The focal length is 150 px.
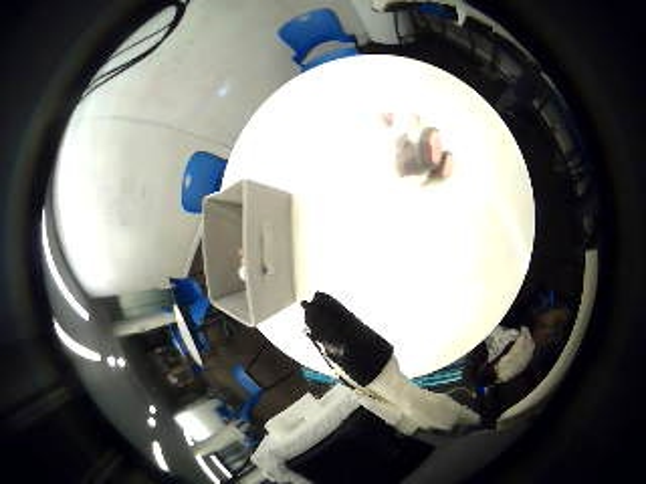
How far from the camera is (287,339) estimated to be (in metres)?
0.451

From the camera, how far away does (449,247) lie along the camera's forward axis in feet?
0.801

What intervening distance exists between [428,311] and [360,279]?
0.561 feet

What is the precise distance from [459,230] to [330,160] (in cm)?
33.6

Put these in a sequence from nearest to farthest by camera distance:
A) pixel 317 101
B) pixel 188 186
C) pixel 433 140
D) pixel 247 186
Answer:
pixel 433 140 → pixel 247 186 → pixel 317 101 → pixel 188 186

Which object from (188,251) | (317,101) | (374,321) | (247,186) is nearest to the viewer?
(247,186)

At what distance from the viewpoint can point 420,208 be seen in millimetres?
270

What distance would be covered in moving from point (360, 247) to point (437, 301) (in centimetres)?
20.7

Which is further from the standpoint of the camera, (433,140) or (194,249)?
(194,249)

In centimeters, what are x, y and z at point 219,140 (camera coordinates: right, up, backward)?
(-113.8, 110.4, -130.7)

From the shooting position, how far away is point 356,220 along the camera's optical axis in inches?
13.24

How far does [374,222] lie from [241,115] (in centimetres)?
184.8

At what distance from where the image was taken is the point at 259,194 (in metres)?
0.314

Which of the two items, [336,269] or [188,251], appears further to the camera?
[188,251]

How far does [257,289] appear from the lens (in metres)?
0.305

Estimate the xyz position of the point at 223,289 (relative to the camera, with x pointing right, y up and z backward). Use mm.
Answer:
(-320, -167, -431)

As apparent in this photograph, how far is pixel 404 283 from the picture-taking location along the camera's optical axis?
28.9 cm

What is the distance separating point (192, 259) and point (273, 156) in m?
3.523

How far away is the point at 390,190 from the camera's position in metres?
0.297

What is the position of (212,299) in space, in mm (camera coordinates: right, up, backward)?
(-339, -193, -396)

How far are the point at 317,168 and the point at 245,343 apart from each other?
2668 mm

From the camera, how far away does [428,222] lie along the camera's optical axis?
0.864ft

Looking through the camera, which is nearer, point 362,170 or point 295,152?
point 362,170
